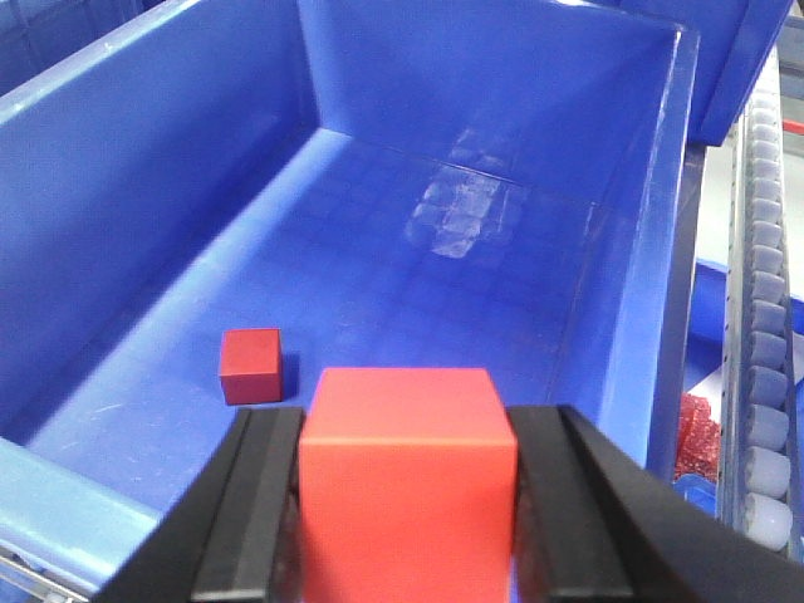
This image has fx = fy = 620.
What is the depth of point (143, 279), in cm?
47.0
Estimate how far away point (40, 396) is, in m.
0.40
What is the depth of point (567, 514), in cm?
8.1
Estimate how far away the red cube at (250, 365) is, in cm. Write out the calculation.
Real span ≈ 3.6 cm
Edge pixels: (220, 367), (280, 365)
Span in the image = √((280 − 220)² + (367 − 365)²) = 60 px
Depth = focal length × real span ÷ span in the image = 620 × 3.6 ÷ 60 = 37.2 cm
